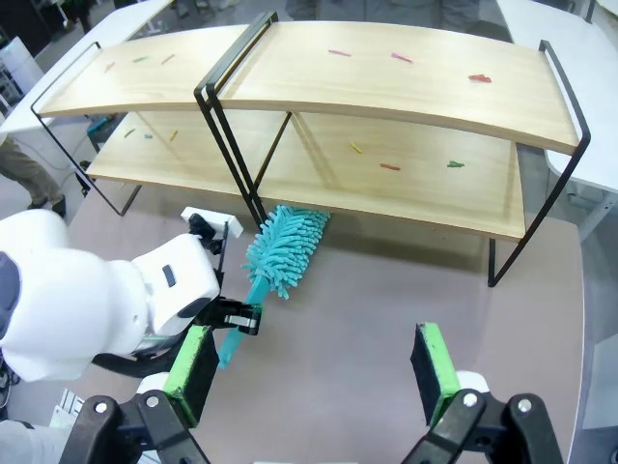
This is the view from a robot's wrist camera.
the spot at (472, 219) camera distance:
44.1 cm.
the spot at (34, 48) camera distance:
311.9 cm.
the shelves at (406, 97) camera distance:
32.2 cm.
